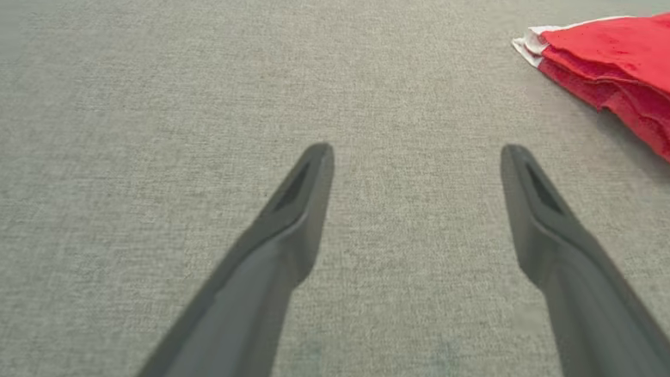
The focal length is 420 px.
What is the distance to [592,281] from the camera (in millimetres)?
67

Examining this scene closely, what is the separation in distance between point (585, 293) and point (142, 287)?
0.474 feet

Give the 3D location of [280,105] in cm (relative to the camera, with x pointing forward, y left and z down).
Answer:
(22.2, 2.7, -4.3)

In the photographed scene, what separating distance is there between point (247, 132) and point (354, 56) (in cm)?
9.0

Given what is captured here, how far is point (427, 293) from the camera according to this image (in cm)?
16.1

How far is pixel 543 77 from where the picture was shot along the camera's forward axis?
0.819 feet

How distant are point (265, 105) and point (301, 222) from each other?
0.476ft

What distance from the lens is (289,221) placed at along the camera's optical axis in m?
0.087

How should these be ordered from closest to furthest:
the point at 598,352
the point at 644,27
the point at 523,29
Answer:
the point at 598,352, the point at 644,27, the point at 523,29

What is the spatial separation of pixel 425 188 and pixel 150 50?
0.583 feet

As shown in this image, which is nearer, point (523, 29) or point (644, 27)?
point (644, 27)

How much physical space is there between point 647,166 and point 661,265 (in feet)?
0.203

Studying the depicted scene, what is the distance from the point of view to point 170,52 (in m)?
0.250

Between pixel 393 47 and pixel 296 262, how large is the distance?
0.694 ft

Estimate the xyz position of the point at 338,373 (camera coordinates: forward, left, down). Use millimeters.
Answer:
(146, -2, 60)

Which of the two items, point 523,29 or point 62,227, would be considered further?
point 523,29

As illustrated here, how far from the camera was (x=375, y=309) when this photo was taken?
0.517 feet

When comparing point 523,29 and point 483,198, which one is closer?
point 483,198

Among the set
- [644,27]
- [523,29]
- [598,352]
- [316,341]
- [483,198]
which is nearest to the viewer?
[598,352]

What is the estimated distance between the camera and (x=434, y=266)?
0.549ft

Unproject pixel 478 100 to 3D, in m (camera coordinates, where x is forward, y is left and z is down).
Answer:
(0.231, -0.083, -0.050)

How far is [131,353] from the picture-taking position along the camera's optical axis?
5.91 inches

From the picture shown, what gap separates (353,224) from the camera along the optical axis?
0.584 feet
